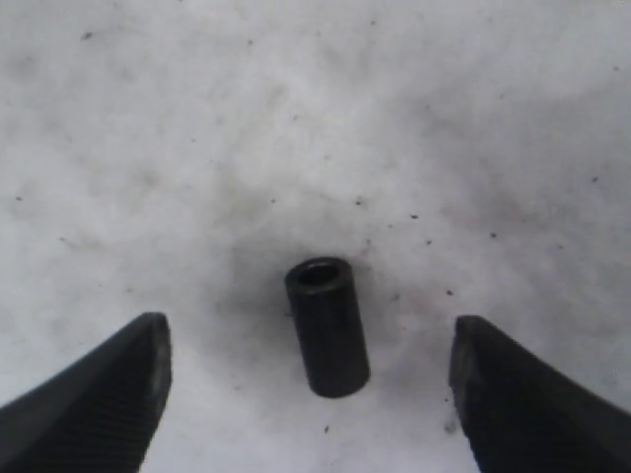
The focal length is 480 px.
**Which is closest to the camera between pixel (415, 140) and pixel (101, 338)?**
It looks like pixel (415, 140) is nearer.

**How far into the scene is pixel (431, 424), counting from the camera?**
That's 15.4 centimeters.

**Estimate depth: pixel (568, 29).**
Maybe 10.6 centimeters.

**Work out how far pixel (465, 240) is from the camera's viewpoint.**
Pixel (465, 240) sits about 12.8 centimeters away.

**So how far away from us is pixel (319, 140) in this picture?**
12.1 centimeters, roughly.

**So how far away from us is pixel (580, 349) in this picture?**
Maybe 13.9 centimeters.

